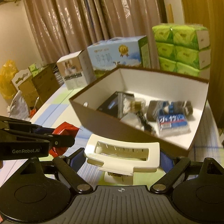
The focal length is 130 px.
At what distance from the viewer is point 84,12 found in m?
1.133

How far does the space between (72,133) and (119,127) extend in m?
0.098

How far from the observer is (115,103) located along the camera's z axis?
0.416 m

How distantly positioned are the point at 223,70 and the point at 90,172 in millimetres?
773

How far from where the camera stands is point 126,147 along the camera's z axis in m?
0.127

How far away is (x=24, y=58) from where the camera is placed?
4.946 feet

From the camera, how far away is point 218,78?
0.512m

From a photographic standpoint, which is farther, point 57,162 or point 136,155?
point 136,155

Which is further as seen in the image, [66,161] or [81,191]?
[66,161]

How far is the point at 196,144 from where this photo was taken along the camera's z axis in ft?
0.901

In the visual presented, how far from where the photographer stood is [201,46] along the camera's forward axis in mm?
337

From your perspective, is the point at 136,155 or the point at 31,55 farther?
the point at 31,55

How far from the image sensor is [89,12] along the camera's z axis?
3.687ft

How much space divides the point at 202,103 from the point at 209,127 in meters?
0.080

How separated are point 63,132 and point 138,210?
0.575 feet

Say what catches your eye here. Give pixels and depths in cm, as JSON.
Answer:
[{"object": "white plastic holder", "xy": [121, 152], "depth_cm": 13.1}]

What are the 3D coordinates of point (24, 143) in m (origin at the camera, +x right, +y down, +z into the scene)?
(-0.087, 0.029, 0.104)

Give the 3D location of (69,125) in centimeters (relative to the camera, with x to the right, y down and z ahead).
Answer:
(-7.1, 2.2, 20.4)
